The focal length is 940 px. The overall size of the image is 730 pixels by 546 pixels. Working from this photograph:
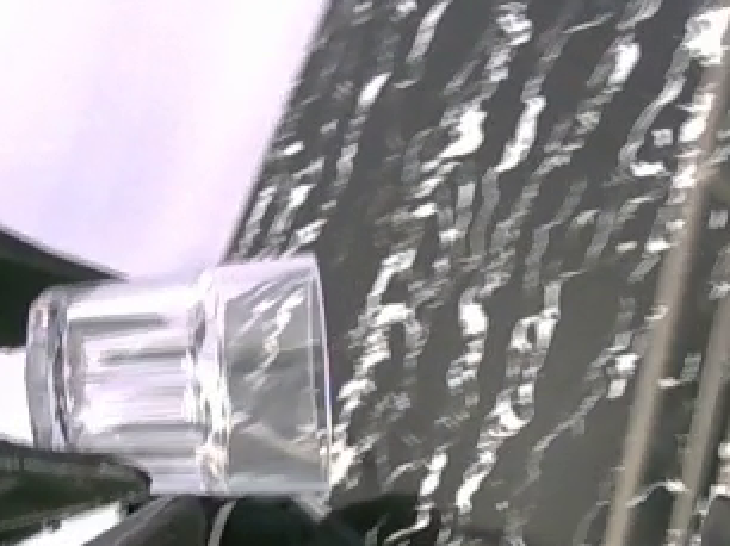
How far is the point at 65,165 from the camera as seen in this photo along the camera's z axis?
84.0 centimetres

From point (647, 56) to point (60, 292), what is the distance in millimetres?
404

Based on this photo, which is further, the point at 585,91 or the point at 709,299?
the point at 585,91

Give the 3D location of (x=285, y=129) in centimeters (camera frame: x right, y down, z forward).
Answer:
(-6.8, -12.3, 85.4)

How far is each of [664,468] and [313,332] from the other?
281mm

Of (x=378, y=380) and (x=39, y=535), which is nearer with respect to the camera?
(x=39, y=535)

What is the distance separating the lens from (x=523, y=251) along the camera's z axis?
609mm

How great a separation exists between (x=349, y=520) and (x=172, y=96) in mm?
423

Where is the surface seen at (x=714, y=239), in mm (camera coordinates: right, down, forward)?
(193, -19, 507)

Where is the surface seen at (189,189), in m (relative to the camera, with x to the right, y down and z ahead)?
(-0.162, -0.075, 0.910)

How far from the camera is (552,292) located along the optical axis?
0.581m

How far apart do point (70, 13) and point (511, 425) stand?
0.498 m

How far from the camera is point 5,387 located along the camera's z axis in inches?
34.34

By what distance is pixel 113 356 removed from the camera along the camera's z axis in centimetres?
29.1

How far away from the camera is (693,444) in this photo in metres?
0.482

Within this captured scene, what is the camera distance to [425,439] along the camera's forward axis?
629mm

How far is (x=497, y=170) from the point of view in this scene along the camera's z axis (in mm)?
646

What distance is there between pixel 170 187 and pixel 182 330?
631mm

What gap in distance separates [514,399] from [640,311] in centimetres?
10.1

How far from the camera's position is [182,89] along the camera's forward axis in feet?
2.874

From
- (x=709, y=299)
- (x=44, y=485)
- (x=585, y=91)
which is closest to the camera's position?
(x=44, y=485)

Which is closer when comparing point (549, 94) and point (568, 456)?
point (568, 456)

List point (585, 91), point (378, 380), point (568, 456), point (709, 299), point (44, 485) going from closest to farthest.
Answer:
point (44, 485) < point (709, 299) < point (568, 456) < point (585, 91) < point (378, 380)
